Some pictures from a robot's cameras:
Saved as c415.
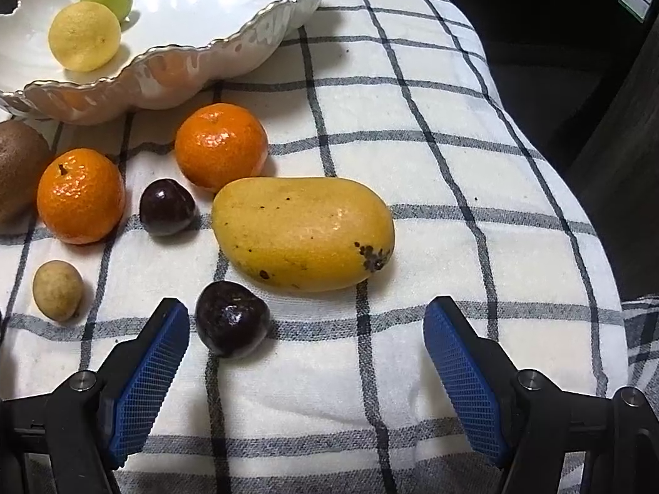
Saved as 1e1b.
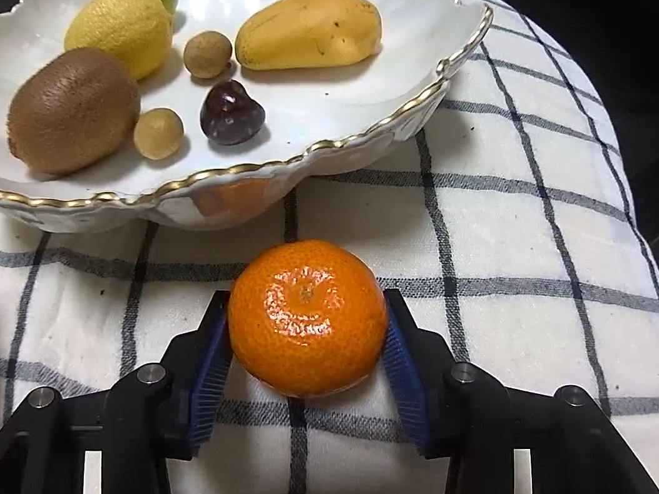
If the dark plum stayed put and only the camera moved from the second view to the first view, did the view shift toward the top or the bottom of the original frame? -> The top.
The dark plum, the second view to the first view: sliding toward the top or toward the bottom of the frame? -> Toward the bottom.
